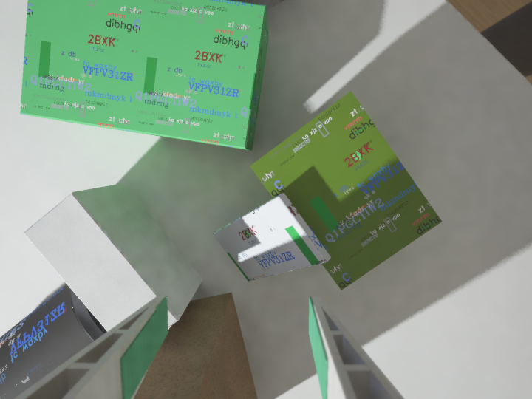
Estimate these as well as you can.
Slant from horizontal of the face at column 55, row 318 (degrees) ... 36
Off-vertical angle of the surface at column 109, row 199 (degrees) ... 0
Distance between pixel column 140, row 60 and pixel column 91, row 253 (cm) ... 10.7
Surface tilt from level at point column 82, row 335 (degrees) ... 4
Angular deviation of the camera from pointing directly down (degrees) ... 7
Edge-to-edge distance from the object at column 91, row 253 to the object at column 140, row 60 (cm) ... 3.6
